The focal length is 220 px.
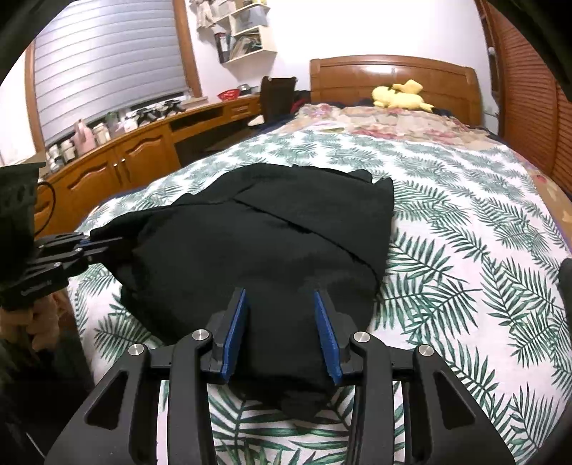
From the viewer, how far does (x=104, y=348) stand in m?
0.166

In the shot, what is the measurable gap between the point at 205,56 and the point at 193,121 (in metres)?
0.962

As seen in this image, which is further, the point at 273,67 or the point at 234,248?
the point at 273,67

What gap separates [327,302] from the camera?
10.1 cm

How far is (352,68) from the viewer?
53.62 inches

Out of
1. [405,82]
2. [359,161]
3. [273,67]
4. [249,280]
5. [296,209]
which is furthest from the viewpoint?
[273,67]

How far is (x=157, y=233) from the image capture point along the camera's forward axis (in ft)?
0.583

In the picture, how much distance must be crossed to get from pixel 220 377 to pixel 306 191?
193mm

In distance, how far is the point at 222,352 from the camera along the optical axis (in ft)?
0.231

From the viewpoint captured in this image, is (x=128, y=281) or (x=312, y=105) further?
(x=312, y=105)

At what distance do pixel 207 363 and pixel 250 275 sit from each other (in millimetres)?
87

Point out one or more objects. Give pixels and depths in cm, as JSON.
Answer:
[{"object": "wooden headboard", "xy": [393, 72], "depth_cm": 119.2}]

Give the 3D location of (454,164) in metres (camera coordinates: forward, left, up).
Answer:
(0.465, -0.507, 0.212)

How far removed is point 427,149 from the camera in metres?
0.592

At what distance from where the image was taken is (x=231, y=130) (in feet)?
5.447

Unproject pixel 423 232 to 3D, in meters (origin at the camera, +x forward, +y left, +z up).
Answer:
(0.269, -0.207, 0.007)

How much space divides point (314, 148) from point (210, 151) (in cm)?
101.7

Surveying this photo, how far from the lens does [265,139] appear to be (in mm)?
958
